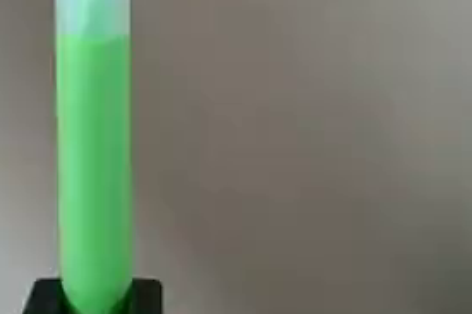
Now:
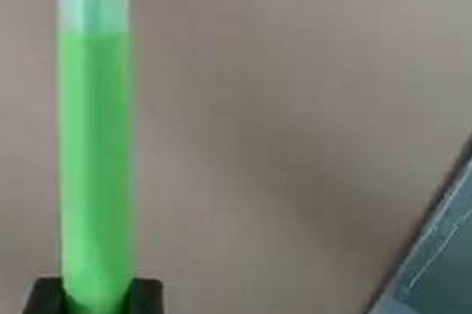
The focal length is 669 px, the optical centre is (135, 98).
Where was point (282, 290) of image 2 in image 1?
out of view
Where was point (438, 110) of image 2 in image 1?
out of view
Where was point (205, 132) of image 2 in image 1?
out of view
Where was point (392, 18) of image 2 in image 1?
out of view
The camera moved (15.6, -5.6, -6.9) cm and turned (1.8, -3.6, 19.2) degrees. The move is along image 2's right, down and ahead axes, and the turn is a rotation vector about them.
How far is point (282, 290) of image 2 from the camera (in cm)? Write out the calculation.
In image 1: out of view, so can't triangulate
Depth by eye ≈ 40.9 cm
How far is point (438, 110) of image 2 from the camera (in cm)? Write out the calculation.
In image 1: out of view, so can't triangulate
Depth by eye ≈ 39.3 cm
